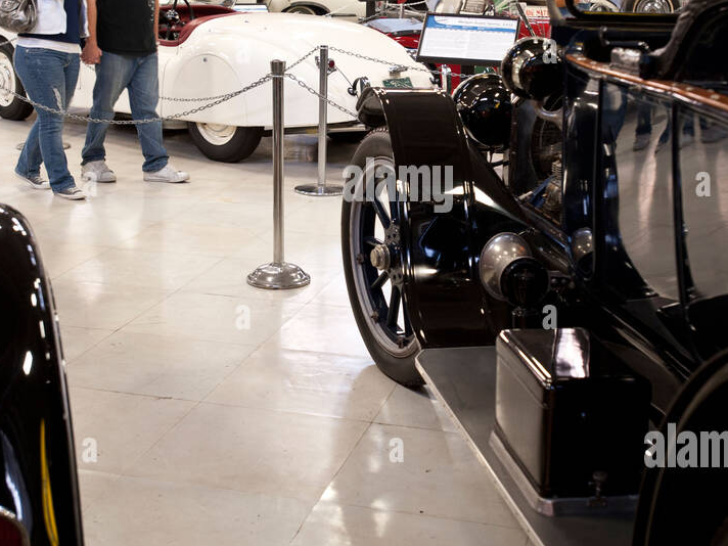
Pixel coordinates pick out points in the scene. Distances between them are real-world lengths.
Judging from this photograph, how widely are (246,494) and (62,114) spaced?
13.2 ft

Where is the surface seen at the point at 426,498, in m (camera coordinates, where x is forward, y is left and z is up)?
(3.00, -0.19, -0.67)

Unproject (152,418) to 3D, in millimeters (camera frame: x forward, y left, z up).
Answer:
(3481, 725, -500)

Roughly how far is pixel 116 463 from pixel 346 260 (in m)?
1.33

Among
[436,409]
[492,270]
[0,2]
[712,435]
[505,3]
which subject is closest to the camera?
[712,435]

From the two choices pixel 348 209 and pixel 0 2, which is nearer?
pixel 348 209

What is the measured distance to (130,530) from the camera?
2.79m

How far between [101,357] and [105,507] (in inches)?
46.8

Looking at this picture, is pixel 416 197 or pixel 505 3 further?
pixel 505 3

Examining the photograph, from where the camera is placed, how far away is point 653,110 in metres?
2.26

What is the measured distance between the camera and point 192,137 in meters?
7.99

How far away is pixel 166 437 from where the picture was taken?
3349 mm

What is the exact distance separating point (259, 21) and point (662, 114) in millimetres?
5594

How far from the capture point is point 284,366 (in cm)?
394

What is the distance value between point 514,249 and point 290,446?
1.02 meters

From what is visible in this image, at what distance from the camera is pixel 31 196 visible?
654cm

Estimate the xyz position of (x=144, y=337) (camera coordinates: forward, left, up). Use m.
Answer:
(4.22, 0.92, -0.27)

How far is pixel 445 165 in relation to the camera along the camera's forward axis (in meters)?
3.39

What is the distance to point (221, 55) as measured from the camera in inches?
282

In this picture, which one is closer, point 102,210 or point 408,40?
point 102,210

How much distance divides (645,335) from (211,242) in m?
3.55

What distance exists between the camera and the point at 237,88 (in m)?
7.14

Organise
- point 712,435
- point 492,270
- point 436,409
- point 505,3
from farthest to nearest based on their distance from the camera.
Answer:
point 505,3 > point 436,409 > point 492,270 > point 712,435
